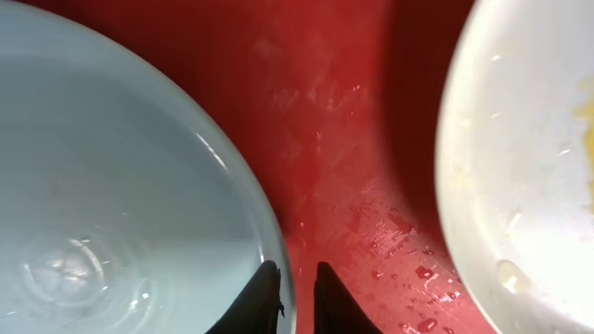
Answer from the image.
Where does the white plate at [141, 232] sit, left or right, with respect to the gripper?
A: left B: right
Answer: A
